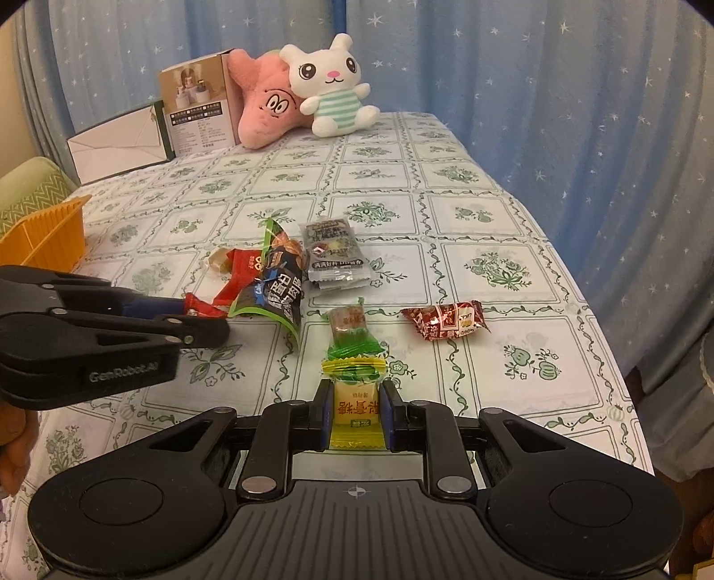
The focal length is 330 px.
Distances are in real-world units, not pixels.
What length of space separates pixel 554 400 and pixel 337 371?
0.128 metres

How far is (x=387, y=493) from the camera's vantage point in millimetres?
56

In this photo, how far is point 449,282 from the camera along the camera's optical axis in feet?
0.794

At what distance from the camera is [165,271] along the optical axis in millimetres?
276

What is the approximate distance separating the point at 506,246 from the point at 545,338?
104mm

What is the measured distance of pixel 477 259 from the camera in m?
0.259

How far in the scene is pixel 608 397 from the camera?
0.159 meters

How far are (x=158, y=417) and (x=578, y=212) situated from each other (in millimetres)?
940

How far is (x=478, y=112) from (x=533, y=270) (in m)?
0.593

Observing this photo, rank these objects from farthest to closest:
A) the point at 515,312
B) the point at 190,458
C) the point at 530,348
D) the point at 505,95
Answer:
the point at 505,95
the point at 515,312
the point at 530,348
the point at 190,458

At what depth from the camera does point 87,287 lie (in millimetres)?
148

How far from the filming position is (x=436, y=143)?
446 millimetres

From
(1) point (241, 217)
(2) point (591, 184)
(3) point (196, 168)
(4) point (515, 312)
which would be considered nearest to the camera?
(4) point (515, 312)

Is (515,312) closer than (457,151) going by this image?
Yes

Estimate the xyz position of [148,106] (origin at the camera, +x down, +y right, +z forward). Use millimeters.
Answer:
(-372, -379, 441)

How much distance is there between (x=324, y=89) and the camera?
0.444 m

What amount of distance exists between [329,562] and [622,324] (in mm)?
1179

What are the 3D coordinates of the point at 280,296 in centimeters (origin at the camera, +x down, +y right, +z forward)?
(-0.8, -4.6, 20.3)

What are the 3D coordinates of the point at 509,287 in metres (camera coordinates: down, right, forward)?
(-0.016, 0.116, 0.234)

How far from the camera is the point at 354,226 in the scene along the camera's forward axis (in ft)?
0.994

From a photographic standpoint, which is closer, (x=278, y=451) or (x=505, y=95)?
(x=278, y=451)

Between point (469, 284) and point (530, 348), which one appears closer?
point (530, 348)

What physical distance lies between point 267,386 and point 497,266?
0.640 feet
